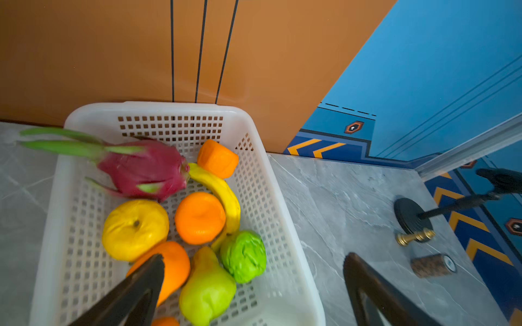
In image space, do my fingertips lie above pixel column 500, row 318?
yep
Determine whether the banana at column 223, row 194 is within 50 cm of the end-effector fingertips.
yep
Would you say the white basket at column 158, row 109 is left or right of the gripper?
left
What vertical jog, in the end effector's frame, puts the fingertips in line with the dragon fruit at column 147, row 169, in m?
0.035 down
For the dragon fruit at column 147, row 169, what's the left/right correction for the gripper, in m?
0.147 to the left
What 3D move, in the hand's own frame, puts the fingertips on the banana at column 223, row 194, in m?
0.056 to the left, 0.109 down and 0.200 forward
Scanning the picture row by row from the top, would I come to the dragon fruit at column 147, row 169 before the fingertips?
yep
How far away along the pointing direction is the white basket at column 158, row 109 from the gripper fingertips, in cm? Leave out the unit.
22.5
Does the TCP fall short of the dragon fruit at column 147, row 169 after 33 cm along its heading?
nope
